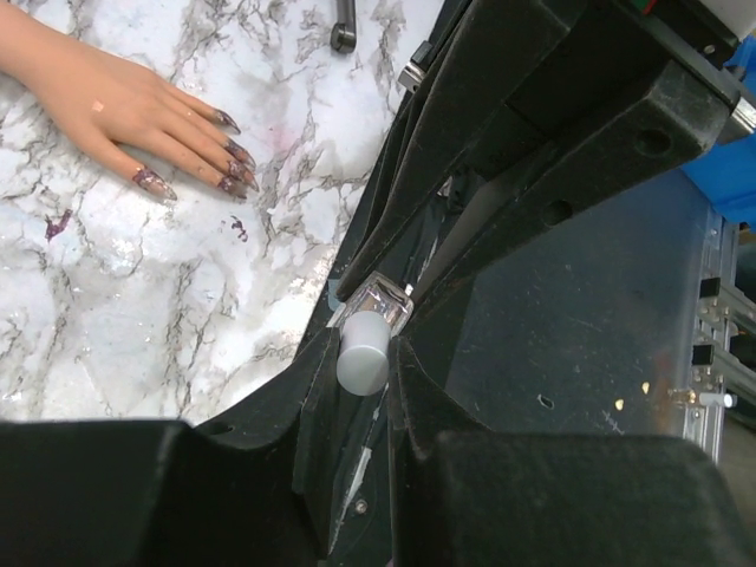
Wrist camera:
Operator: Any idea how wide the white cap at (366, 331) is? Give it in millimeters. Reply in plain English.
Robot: I'd estimate 13 mm.
